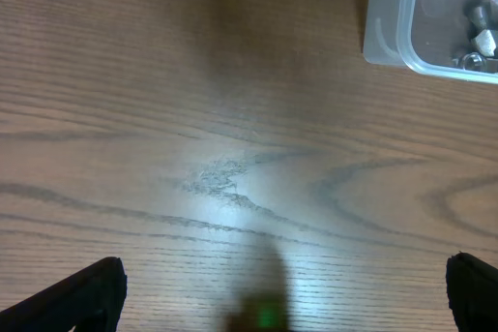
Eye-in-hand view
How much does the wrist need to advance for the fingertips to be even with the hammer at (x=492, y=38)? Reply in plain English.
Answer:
The axial distance from the jaws to the hammer at (x=492, y=38) is 209 millimetres.
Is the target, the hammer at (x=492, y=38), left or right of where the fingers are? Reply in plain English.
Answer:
In this image, the hammer at (x=492, y=38) sits on the gripper's right.
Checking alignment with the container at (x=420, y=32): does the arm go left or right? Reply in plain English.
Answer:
Relative to the gripper, the container at (x=420, y=32) is on the right.
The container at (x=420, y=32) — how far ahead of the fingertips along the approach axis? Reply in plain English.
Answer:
Projected onto the approach axis, the distance from the fingertips to the container at (x=420, y=32) comes to 205 millimetres.
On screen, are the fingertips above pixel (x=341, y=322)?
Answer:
Yes.
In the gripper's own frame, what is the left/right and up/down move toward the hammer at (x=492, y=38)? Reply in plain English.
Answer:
The in-plane displacement from the gripper axis to the hammer at (x=492, y=38) amounts to 165 millimetres right and 47 millimetres up.
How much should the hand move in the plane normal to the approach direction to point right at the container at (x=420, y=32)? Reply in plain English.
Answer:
In the gripper's own frame, pointing the fingers straight at the container at (x=420, y=32) calls for a shift of 102 millimetres right and 52 millimetres up.
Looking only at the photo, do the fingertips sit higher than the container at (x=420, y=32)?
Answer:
No.
